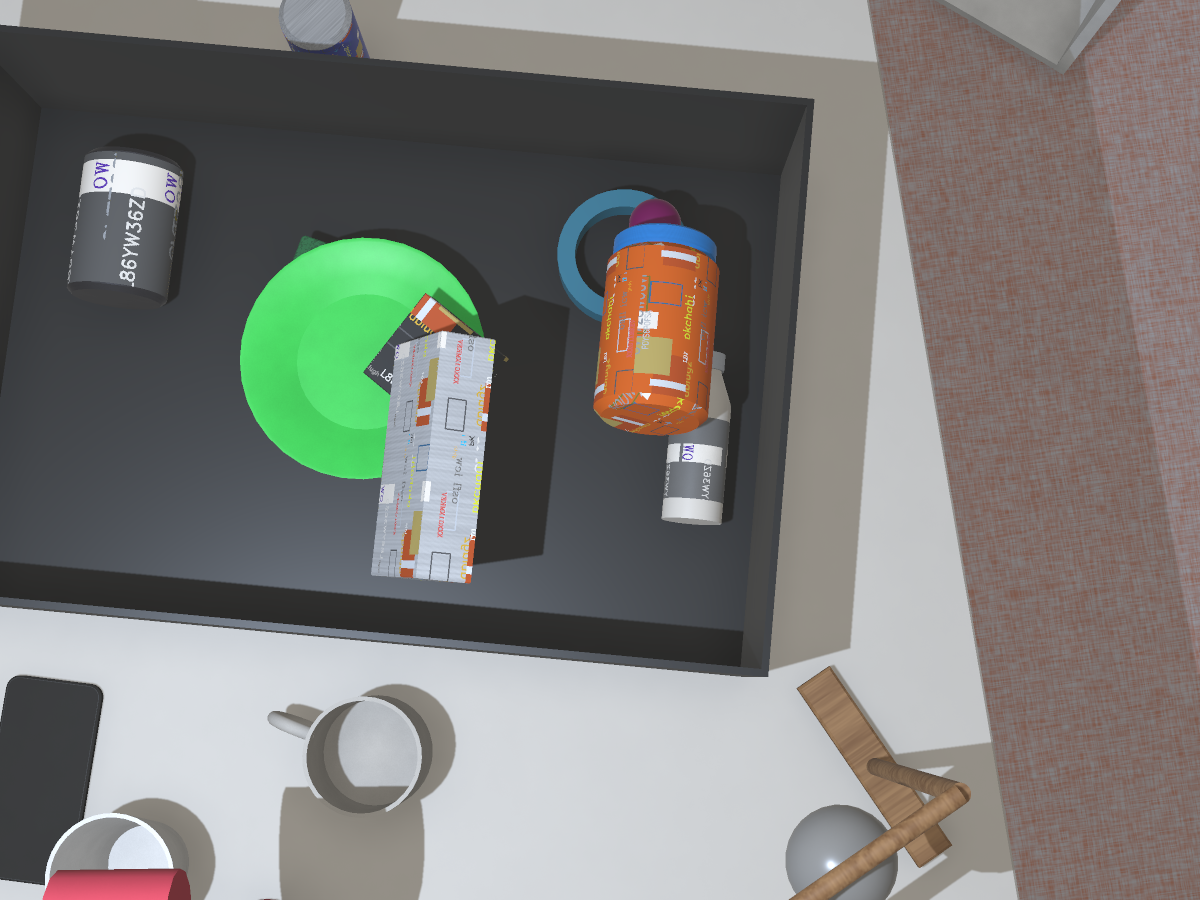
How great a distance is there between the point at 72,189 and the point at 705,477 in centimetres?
55.0

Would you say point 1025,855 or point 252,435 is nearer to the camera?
point 252,435

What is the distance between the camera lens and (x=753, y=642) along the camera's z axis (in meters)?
1.205

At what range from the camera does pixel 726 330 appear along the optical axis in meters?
1.330

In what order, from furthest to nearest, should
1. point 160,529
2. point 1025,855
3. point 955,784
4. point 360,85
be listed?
point 1025,855 → point 160,529 → point 360,85 → point 955,784

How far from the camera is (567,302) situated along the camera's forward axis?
133.2 cm

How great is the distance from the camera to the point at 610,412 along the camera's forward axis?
1227 millimetres

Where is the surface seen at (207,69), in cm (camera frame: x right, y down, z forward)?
(-28.3, -27.4, 122.5)

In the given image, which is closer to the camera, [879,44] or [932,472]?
[932,472]

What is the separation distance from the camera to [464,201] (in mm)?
1343

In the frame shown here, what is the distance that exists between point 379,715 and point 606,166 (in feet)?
1.519

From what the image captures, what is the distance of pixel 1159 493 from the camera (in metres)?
2.075

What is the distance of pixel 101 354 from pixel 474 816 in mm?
460

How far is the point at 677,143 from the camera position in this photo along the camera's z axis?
1291mm

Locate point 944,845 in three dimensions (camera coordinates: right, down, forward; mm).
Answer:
(257, 295, 1269)

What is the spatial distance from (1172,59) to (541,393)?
3.984 ft

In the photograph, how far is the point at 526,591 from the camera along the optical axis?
4.273 feet
